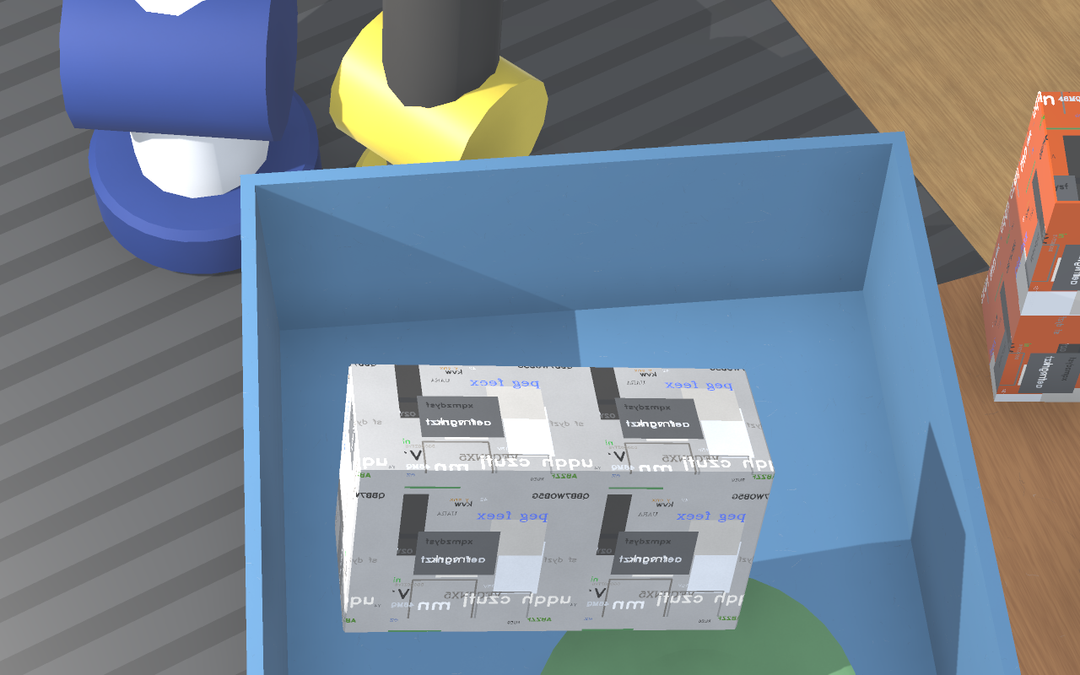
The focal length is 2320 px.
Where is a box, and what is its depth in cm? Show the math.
Pixel: (548, 498)
Edges: (337, 498), (768, 498)
Apparent size = 768 − 337 = 431 px
Real size ≈ 17.6 cm
Distance = focal length × real size / apparent size = 2320 × 17.6 / 431 = 94.7 cm
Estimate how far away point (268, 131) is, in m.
1.071
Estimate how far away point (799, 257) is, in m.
1.114
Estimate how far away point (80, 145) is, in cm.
119.6
